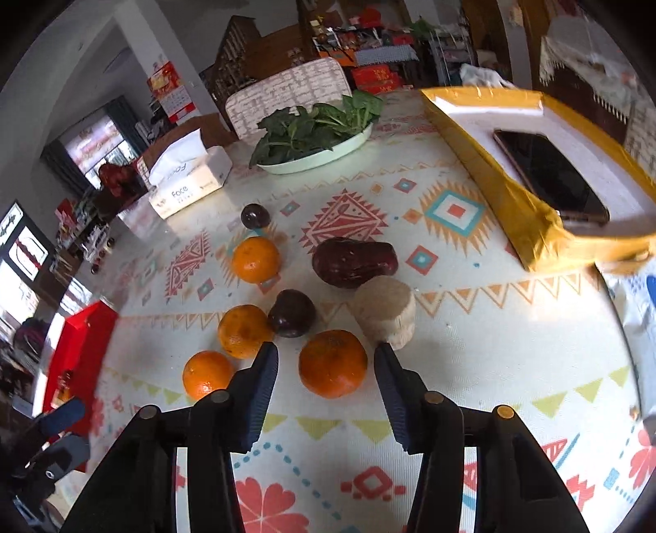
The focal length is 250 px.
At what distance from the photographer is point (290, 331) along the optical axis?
140 millimetres

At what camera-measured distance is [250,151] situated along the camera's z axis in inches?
17.07

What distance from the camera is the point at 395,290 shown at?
11.2 centimetres

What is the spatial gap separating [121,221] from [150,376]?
2.468 feet

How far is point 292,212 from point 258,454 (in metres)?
0.207

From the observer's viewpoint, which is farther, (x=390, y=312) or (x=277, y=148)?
(x=277, y=148)

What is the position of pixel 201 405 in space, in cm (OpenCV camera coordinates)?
(-4.0, 4.0, 6.8)

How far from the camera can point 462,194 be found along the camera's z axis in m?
0.176

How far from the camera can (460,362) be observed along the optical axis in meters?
0.110

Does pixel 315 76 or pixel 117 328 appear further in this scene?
pixel 315 76

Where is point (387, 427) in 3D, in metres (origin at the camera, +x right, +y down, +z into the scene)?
(0.031, 0.069, 0.105)

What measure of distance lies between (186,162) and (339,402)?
41.2cm

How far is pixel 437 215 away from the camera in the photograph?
17.3 cm

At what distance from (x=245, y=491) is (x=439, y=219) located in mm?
221

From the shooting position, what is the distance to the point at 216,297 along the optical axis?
0.664 feet

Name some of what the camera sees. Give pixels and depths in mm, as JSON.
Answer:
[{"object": "lone dark plum", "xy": [255, 216], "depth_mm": 224}, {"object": "orange", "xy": [333, 364], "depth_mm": 104}, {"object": "yellow box", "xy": [513, 197], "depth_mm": 113}, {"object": "tissue box", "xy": [188, 181], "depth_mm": 331}, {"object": "dark red fruit", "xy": [354, 262], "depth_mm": 139}, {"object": "beige chunk", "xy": [385, 313], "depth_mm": 107}]

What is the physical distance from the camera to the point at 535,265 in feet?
0.357

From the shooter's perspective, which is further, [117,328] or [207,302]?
[117,328]
